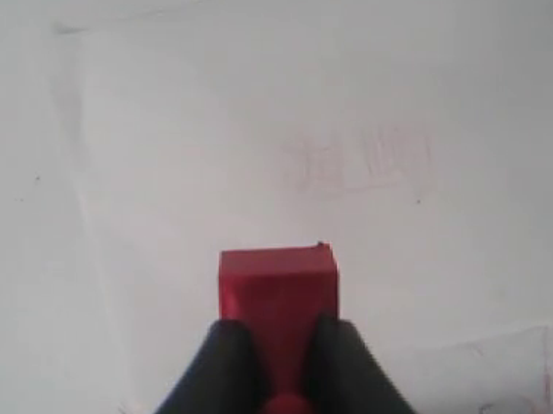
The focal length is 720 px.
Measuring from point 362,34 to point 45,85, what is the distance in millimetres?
88

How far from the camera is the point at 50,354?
206 mm

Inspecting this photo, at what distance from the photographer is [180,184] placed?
198mm

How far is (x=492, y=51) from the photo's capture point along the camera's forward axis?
190mm

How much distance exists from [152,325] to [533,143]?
0.12 meters

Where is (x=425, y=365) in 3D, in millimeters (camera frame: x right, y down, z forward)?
(41, 44, 202)

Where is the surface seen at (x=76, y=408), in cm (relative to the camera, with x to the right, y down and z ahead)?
(-5.7, 5.7, 20.7)

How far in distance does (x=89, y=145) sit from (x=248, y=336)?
0.351 ft

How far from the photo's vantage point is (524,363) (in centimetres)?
20.1

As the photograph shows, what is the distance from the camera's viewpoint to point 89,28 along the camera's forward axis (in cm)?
19.4

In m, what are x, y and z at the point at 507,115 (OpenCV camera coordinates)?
(0.062, -0.024, 0.192)

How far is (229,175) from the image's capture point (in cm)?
19.7

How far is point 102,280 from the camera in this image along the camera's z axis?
0.20 m

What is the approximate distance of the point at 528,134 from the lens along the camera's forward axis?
0.632 feet

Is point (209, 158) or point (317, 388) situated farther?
point (209, 158)

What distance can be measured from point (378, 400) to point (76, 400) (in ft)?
0.46

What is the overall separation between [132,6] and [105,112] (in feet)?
0.10

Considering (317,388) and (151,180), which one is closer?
(317,388)

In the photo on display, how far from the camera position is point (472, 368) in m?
0.20

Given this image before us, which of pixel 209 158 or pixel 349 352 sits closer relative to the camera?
pixel 349 352
